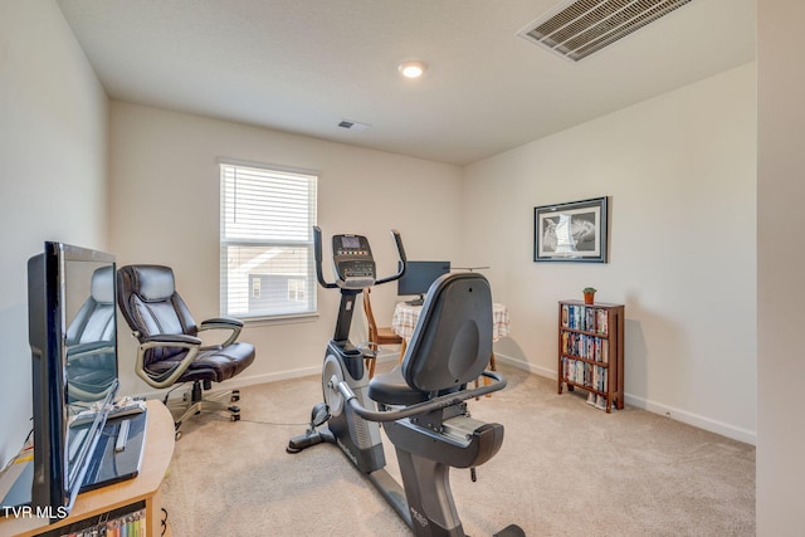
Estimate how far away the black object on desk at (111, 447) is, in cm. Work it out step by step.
Endpoints: (146, 410), (81, 492)
True span ≈ 36.0 cm
Span in the image = √((146 − 81)² + (492 − 410)²) = 105 px
Focal length ≈ 360 px
Distance from the camera = focal length × true span ÷ span in the image = 360 × 36.0 ÷ 105 = 123.4 cm
